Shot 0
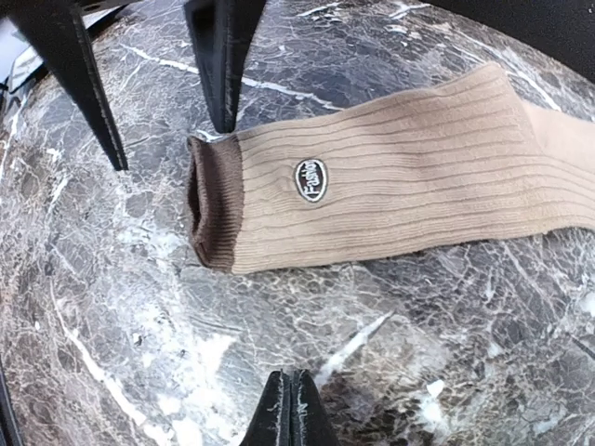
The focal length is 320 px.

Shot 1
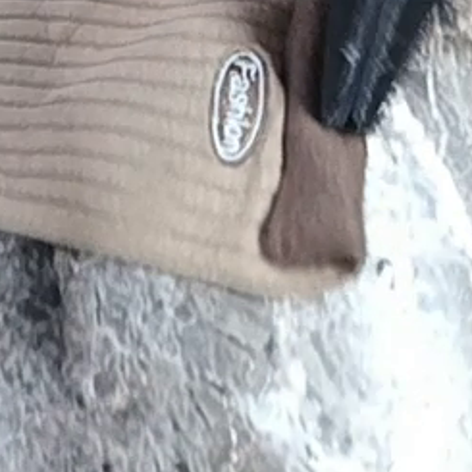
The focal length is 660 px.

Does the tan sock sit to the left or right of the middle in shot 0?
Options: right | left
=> right
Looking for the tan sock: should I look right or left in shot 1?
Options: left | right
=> left
